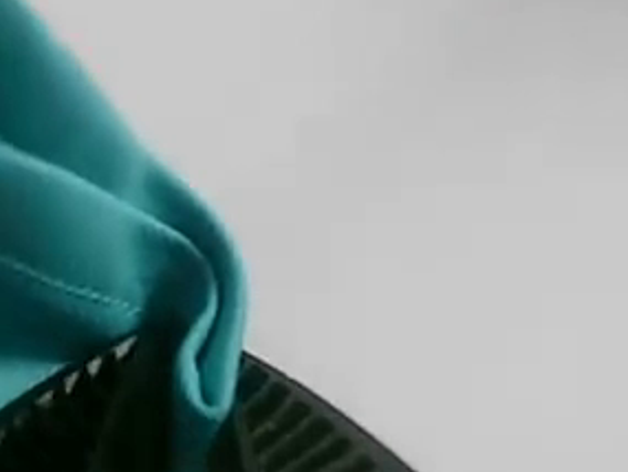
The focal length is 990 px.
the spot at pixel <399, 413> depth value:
0.51m
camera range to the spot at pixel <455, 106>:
0.62m
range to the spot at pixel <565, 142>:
0.61m
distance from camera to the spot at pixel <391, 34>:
0.60m
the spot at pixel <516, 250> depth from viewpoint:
0.56m
